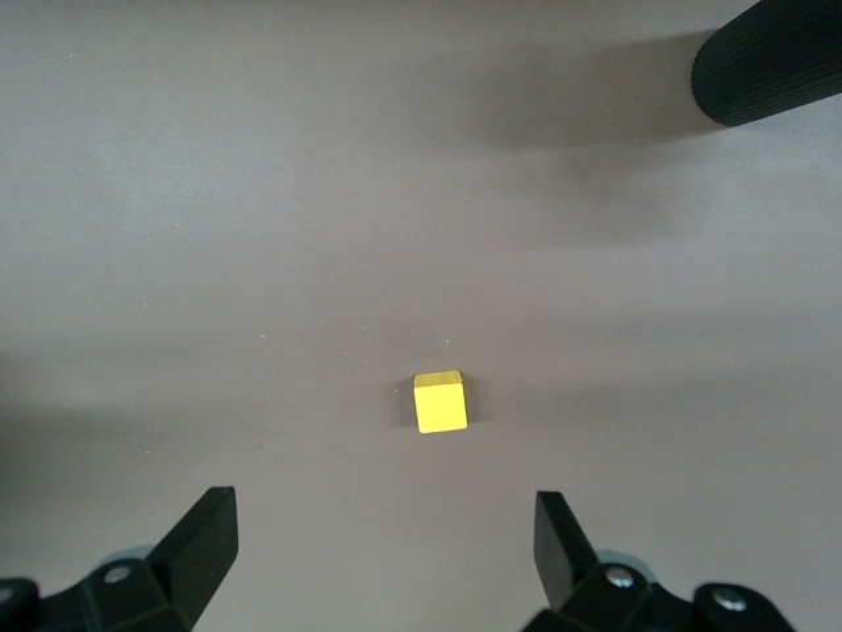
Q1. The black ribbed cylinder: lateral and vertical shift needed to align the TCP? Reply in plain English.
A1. 10.9 inches to the right and 9.0 inches up to line up with the black ribbed cylinder.

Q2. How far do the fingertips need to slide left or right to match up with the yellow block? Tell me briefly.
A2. Around 1.2 inches to the right.

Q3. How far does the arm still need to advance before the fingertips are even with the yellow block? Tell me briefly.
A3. Around 13.5 inches to go.

